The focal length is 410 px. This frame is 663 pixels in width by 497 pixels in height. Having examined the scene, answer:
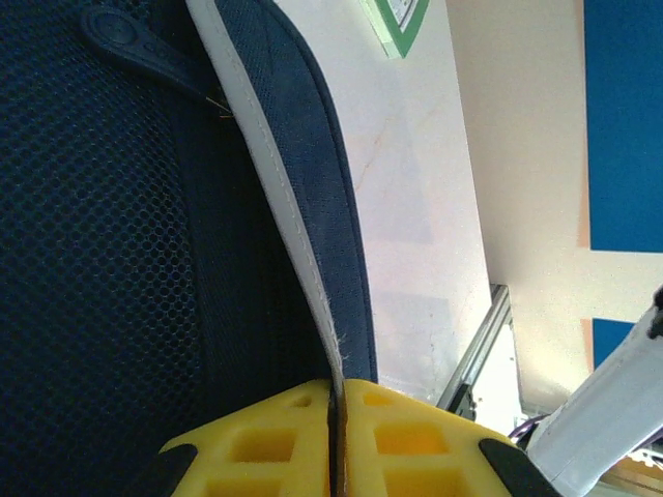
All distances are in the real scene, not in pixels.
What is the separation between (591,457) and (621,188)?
0.342m

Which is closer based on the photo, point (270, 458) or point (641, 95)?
point (270, 458)

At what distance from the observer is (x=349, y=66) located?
33.0cm

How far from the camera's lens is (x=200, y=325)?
0.328 feet

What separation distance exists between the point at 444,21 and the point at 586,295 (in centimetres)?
45.6

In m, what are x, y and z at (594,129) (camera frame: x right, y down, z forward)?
(0.329, -0.146, 0.507)

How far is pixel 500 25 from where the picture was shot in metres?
0.506

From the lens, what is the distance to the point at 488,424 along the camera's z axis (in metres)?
0.655

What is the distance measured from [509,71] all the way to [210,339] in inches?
22.05

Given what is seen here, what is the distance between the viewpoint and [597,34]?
45.8 cm

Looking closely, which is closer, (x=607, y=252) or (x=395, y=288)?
(x=395, y=288)

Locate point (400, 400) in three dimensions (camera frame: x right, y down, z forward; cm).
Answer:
(1.3, 3.0, 7.9)

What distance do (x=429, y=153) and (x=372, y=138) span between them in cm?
11.1

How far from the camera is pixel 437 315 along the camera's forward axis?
48.1 cm

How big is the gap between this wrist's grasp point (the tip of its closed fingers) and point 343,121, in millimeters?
270

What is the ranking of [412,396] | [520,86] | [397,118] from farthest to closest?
[520,86] → [412,396] → [397,118]

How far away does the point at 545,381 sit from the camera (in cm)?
75.6

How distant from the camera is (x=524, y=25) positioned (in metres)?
0.492

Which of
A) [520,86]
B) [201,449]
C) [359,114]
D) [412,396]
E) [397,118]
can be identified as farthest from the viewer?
[520,86]

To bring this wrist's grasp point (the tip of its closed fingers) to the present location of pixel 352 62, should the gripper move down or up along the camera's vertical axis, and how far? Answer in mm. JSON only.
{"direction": "up", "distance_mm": 185}

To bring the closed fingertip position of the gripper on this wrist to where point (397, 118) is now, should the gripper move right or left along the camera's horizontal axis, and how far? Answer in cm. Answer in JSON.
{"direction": "right", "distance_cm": 6.1}

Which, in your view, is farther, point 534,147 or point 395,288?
point 534,147

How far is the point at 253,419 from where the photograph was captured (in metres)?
0.072

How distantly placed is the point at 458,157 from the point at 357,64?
22.2 cm

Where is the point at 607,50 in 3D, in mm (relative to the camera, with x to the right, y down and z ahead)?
(314, -224, 460)

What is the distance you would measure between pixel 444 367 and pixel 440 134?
0.929 ft

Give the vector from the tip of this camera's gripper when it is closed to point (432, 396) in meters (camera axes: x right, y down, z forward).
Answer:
(0.117, 0.143, 0.388)
